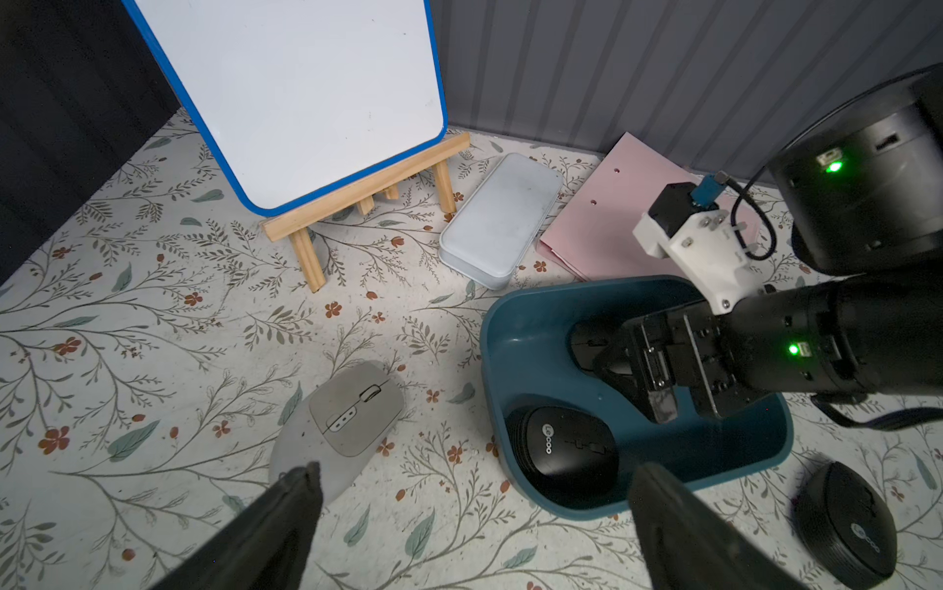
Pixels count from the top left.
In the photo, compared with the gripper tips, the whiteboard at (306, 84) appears higher.
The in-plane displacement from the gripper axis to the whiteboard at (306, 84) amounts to 128 mm to the left and 109 mm up.
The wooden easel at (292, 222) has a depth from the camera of 271 mm.
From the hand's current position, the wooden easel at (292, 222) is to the left.
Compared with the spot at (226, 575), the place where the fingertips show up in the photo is higher.
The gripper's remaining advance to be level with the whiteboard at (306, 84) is 236 mm.
